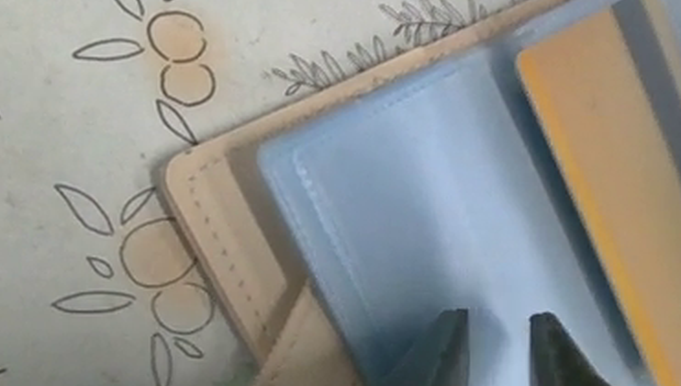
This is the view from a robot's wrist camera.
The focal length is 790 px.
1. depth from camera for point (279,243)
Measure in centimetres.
~14.6 centimetres
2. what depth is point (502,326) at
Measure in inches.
~6.2 inches
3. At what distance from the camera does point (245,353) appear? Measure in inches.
~5.6 inches
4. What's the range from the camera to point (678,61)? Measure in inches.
~7.3 inches
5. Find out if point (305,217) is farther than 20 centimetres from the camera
no
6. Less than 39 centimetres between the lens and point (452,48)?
yes
